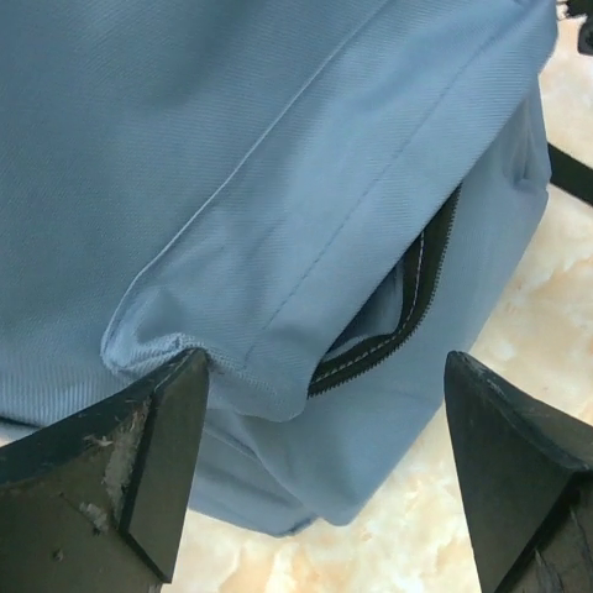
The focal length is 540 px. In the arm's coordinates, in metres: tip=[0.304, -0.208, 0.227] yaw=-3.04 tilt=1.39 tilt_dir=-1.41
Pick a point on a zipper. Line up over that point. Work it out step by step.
Zipper: at (345, 367)
Where the gripper would land: (436, 487)
Gap right in the picture ≈ -0.006 m
Gap up in the picture ≈ 0.017 m
Picture right, in the arm's axes = (cos(yaw), sin(yaw)) = (cos(-3.04), sin(-3.04)) = (-0.995, -0.101)
Picture up, in the arm's axes = (-sin(yaw), cos(yaw)) = (0.101, -0.995)
Move = gap right * picture right + gap up * picture up = -0.006 * (-0.995, -0.101) + 0.017 * (0.101, -0.995) = (0.008, -0.016) m
Goal = tip + move = (0.304, -0.208) + (0.008, -0.016) = (0.312, -0.224) m
Distance to move = sqrt(0.008^2 + (-0.016)^2) = 0.018 m
Lined up already (within 0.02 m)? 0.018 < 0.02, so yes
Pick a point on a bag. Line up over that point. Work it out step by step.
Bag: at (115, 182)
Where the gripper would land: (436, 487)
Gap right in the picture ≈ -0.051 m
Gap up in the picture ≈ 0.049 m
Picture right, in the arm's axes = (cos(yaw), sin(yaw)) = (cos(-3.04), sin(-3.04)) = (-0.995, -0.101)
Picture up, in the arm's axes = (-sin(yaw), cos(yaw)) = (0.101, -0.995)
Move = gap right * picture right + gap up * picture up = -0.051 * (-0.995, -0.101) + 0.049 * (0.101, -0.995) = (0.056, -0.044) m
Goal = tip + move = (0.304, -0.208) + (0.056, -0.044) = (0.360, -0.252) m
Distance to move = sqrt(0.056^2 + (-0.044)^2) = 0.071 m
Lined up already (within 0.02 m)? 0.071 >= 0.02, so no
